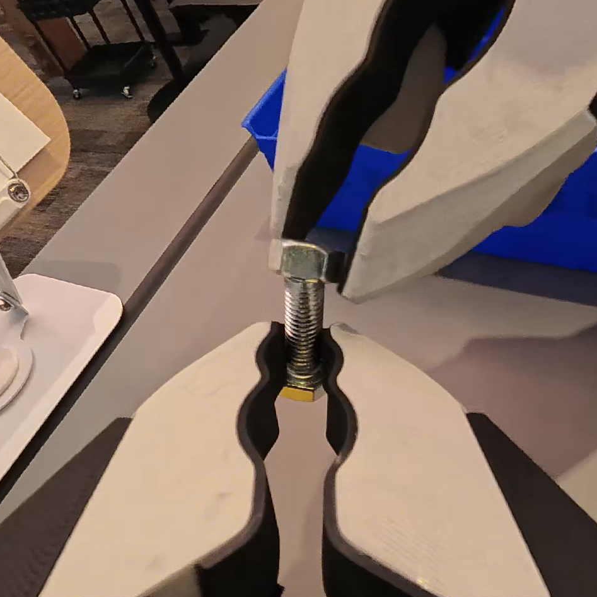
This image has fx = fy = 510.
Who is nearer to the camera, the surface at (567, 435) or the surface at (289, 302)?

The surface at (289, 302)

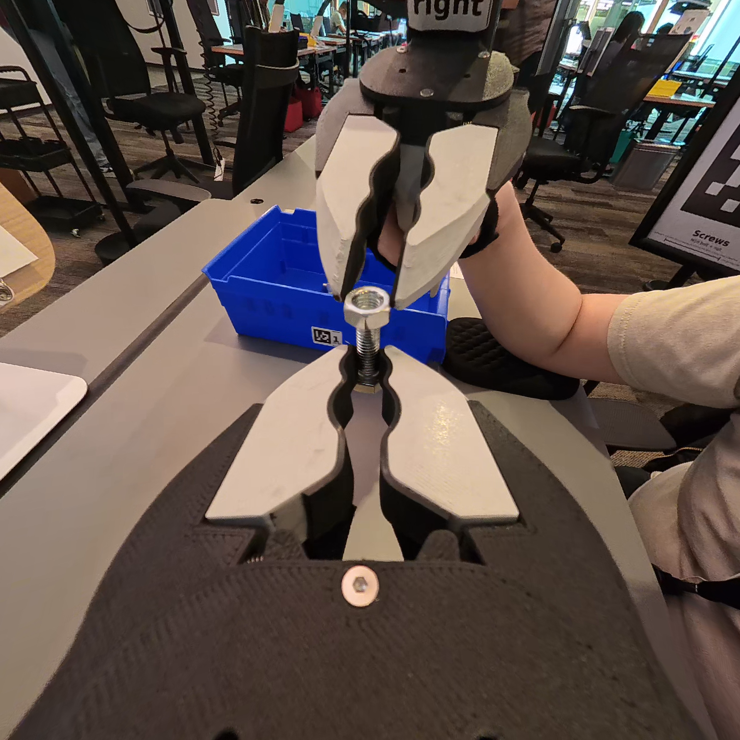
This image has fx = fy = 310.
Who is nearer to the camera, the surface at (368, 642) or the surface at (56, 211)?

The surface at (368, 642)

